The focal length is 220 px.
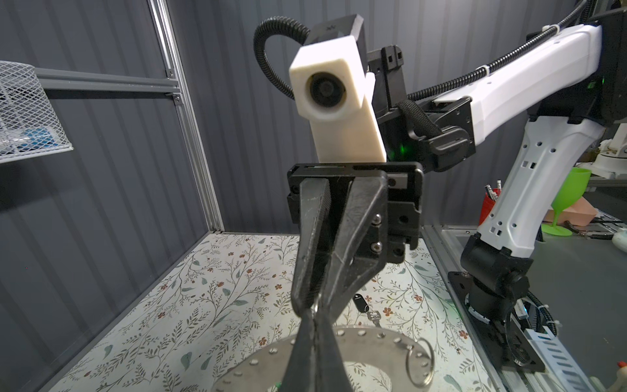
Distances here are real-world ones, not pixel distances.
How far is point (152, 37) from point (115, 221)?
465 millimetres

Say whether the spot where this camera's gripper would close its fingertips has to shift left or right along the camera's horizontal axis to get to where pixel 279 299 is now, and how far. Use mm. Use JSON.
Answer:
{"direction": "left", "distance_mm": 76}

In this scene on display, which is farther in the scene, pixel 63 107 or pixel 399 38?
pixel 399 38

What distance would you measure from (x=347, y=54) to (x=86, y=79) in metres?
0.592

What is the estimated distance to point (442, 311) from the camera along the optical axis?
0.438 m

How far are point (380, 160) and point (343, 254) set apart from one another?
79 millimetres

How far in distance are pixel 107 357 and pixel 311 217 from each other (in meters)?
0.539

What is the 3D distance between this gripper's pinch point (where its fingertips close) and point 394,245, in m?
0.093

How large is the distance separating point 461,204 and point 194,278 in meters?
0.790

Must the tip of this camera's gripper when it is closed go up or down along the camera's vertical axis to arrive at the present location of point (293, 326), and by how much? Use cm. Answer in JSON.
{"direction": "down", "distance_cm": 18.9}

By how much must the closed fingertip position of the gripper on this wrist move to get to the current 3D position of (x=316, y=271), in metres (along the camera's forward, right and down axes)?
(0.039, 0.003, -0.008)

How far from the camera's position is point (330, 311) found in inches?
4.16

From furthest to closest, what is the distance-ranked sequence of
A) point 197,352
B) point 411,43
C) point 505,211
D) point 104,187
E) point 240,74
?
point 240,74 → point 411,43 → point 104,187 → point 197,352 → point 505,211

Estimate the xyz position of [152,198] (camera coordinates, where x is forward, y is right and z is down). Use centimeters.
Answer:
(59.9, -44.0, 0.5)

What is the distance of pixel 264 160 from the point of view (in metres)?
0.722

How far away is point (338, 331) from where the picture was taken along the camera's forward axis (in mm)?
127

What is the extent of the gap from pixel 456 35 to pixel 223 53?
60.6cm

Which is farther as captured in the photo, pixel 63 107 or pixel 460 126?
pixel 63 107

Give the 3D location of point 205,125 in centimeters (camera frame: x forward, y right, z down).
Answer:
(71.5, -35.2, -21.4)

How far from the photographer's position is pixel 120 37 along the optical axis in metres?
0.512

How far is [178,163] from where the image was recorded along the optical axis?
0.687m

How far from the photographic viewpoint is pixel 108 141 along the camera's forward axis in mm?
492

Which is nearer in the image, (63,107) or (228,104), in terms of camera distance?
(63,107)

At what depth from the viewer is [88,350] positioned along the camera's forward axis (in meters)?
0.434

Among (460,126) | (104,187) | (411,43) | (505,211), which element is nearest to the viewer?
(460,126)

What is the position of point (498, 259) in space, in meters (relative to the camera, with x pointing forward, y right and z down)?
(0.349, 0.293, 0.095)

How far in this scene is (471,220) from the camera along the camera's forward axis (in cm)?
68.6
